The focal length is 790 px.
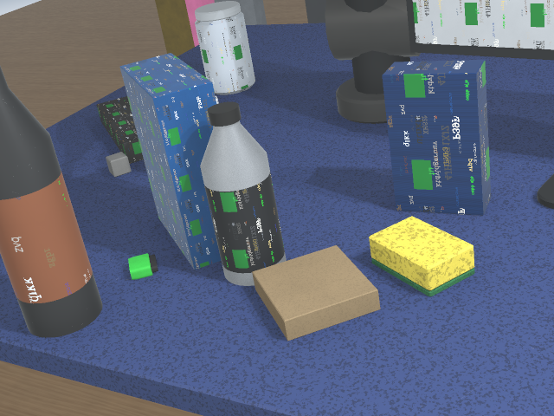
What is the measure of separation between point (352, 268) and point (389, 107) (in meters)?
0.186

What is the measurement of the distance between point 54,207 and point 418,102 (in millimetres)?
375

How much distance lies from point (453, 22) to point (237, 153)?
326 mm

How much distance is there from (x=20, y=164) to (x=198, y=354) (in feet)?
0.748

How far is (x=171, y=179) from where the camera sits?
0.790m

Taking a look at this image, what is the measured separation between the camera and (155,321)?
758mm

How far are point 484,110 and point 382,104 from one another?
0.304m

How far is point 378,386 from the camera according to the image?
0.623 m

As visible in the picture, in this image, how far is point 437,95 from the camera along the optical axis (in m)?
0.795

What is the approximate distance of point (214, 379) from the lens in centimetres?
66.5

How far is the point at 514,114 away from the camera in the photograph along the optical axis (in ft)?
3.516

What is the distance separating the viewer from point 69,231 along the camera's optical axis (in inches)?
29.08

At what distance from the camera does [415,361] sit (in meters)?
0.642

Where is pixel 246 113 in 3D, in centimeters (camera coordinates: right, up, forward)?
(-4.9, 15.1, 125.6)

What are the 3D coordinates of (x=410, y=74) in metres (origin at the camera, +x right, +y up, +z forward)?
(0.135, 0.135, 0.797)

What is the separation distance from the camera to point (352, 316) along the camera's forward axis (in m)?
0.708

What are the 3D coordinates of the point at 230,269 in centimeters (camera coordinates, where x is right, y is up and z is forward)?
(-4.6, -6.2, 78.9)

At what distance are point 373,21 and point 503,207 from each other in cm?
35.6
